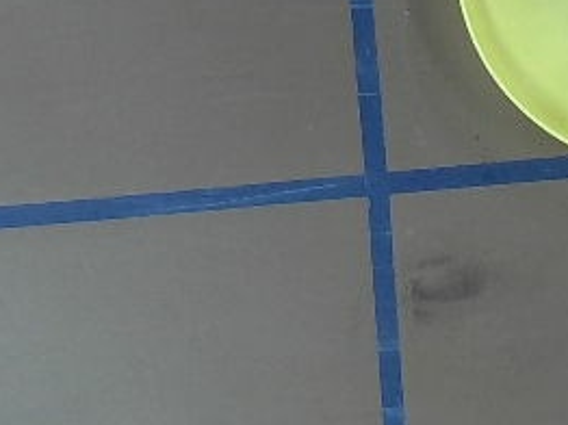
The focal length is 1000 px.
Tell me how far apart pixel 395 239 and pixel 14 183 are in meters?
0.17

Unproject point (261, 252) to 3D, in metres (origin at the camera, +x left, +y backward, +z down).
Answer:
(0.010, -0.447, 0.018)

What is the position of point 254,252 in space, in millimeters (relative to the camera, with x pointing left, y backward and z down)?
(13, -447, 18)

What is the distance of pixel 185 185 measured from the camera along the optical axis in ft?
1.47

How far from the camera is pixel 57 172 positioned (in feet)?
1.47

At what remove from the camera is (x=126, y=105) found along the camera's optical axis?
1.466 feet

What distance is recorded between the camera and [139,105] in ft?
1.47

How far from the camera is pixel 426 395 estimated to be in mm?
446

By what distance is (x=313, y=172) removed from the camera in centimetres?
44.5

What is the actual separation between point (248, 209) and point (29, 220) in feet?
0.32

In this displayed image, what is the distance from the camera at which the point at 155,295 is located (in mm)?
449

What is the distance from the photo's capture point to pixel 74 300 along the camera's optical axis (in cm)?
45.0

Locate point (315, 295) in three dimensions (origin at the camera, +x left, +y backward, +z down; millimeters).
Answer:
(-14, -446, 37)

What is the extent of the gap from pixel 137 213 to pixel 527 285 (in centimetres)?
17.6

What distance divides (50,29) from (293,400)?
194 millimetres

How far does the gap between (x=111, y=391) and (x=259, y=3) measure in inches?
7.21

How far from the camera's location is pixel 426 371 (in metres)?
0.45

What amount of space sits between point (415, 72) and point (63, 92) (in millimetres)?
153
